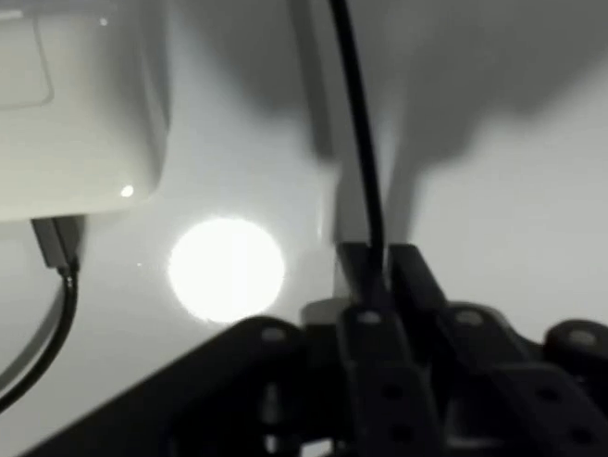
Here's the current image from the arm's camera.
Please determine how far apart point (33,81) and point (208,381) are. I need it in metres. 0.070
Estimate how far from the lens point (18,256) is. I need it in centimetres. 18.5
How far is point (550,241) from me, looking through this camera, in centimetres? 19.8
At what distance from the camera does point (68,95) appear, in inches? 5.2
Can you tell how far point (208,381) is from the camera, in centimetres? 10.6
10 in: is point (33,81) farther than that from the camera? No.
